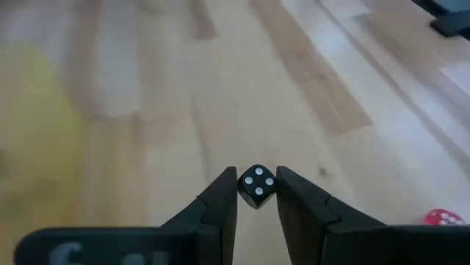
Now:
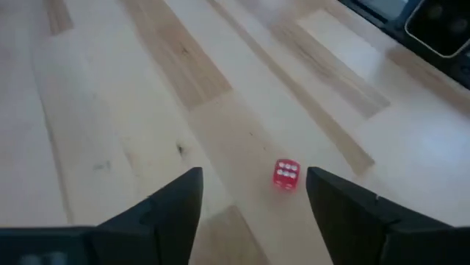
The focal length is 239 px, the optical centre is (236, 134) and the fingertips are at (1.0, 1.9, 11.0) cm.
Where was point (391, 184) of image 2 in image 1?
out of view
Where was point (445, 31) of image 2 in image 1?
out of view
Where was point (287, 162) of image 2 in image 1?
[451, 215]
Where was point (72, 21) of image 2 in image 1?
[215, 29]
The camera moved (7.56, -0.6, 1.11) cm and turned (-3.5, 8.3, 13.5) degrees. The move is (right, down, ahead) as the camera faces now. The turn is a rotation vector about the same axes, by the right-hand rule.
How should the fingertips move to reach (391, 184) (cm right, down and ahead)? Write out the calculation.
Match in image 1: out of view, so can't triangulate
Depth ≈ 14.3 cm
Right of the camera = (x - centre x) * depth / focal length = (391 - 236) * 14.3 / 239 = 9.3 cm
Down from the camera = (y - centre y) * depth / focal length = (184 - 134) * 14.3 / 239 = 3.0 cm
Offset = (right, down, depth) - fingertips = (9.3, 3.0, 14.3) - (1.0, 1.9, 11.0) = (8.3, 1.1, 3.3) cm
If I closed now, would that point be between the fingertips? no
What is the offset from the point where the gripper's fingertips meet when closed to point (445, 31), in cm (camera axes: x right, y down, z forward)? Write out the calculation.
Match in image 1: out of view, so can't triangulate
Depth ≈ 17.0 cm
Right of the camera ≈ 15.1 cm
Down from the camera ≈ -7.4 cm
Offset = (right, down, depth) - fingertips = (15.1, -7.4, 17.0) - (1.0, 1.9, 11.0) = (14.1, -9.3, 6.0) cm
If I closed now, would that point be between the fingertips? no
